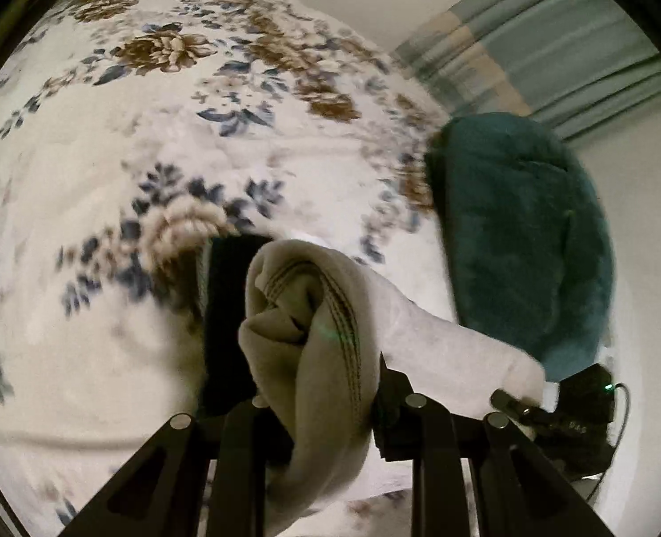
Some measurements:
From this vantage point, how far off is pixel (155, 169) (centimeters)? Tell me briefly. In this image, the depth of pixel (155, 169) is roughly 24.9cm.
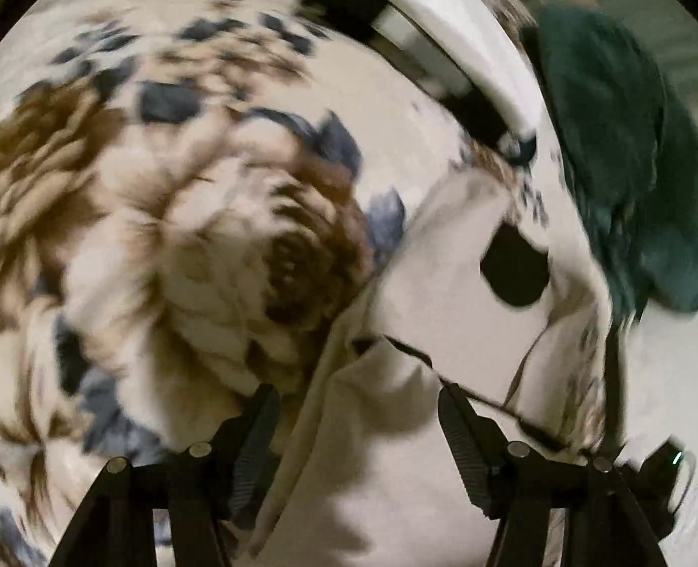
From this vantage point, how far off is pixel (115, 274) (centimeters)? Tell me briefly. In this image, the depth of pixel (115, 274) is roughly 12.2cm.
